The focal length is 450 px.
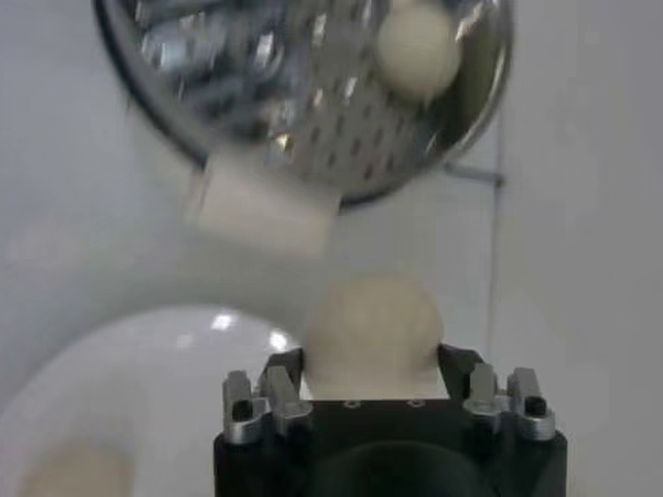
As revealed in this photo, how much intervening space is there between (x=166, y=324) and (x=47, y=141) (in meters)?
0.205

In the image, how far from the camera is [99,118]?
45.1cm

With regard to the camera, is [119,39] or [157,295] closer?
[119,39]

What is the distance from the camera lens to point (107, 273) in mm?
436

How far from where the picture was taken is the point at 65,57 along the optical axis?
44.8 centimetres

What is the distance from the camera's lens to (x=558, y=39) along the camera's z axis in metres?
0.618

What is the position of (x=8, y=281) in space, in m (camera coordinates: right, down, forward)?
(-0.285, 0.029, 0.408)

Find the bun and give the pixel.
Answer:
(372, 324)

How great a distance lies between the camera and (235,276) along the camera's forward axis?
1.572ft

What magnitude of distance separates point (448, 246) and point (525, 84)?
280 millimetres

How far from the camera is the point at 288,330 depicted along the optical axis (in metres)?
0.493

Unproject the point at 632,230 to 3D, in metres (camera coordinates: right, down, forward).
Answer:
(0.433, -0.026, 0.619)

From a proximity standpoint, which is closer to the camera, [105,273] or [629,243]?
[105,273]

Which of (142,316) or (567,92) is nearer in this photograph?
(142,316)

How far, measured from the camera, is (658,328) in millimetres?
610

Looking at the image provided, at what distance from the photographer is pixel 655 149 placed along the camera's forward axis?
640 millimetres

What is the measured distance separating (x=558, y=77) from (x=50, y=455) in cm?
74.2

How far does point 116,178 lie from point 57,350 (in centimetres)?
16.8
